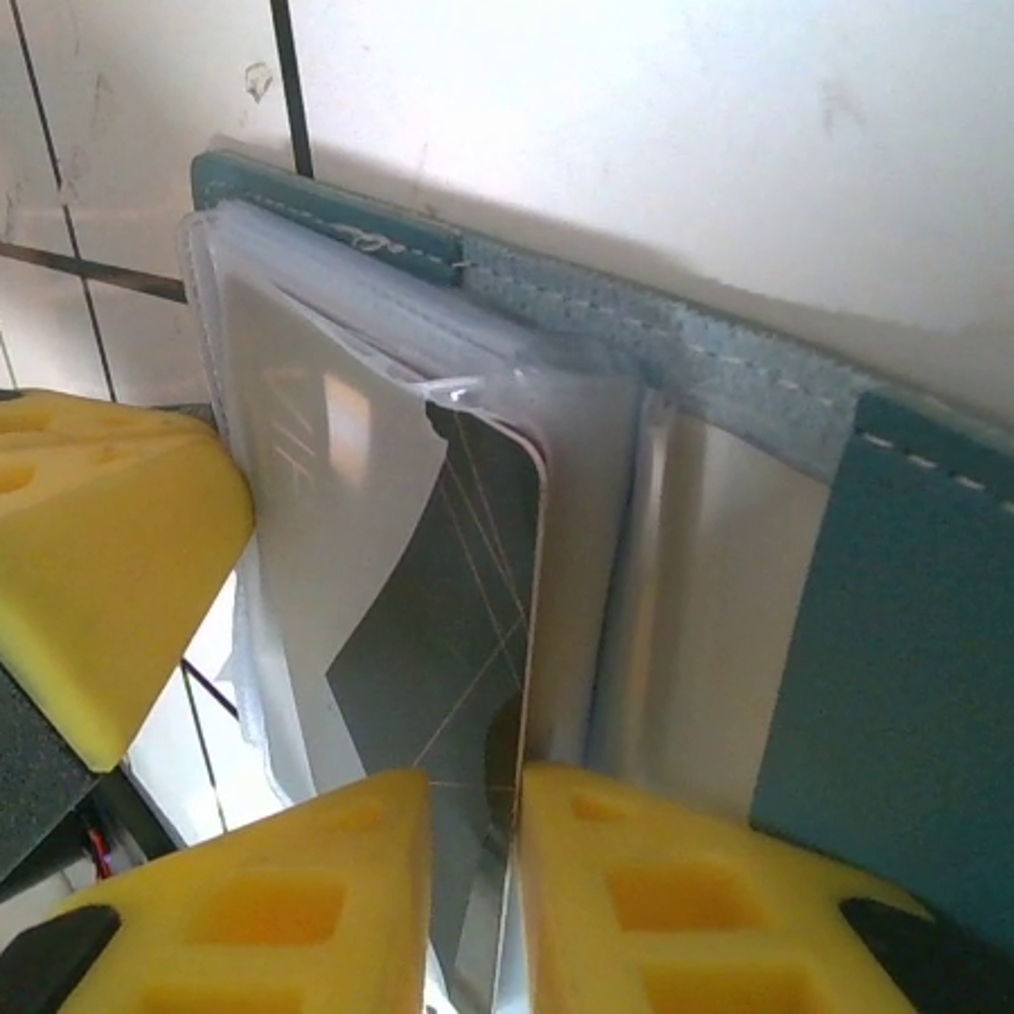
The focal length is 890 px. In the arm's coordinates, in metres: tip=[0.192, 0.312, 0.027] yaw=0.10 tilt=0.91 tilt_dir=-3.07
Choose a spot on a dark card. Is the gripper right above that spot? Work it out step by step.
Dark card: pixel (465, 632)
Going straight down, the gripper lands at: (491, 799)
Offset right in the image ≈ -0.004 m
Offset up in the image ≈ 0.020 m
Image right, in the arm's axes = (cos(yaw), sin(yaw)) = (cos(0.10), sin(0.10)) = (0.995, 0.100)
Image up, in the arm's axes = (-sin(yaw), cos(yaw)) = (-0.100, 0.995)
Move = offset right × image right + offset up × image up = -0.004 × (0.995, 0.100) + 0.020 × (-0.100, 0.995) = (-0.006, 0.019) m
New position = tip + move = (0.192, 0.312) + (-0.006, 0.019) = (0.186, 0.331) m
Distance to move = √((-0.006)² + 0.019²) = 0.01992 m
Lined up (within 0.02 m)? 0.01992 < 0.02, so yes
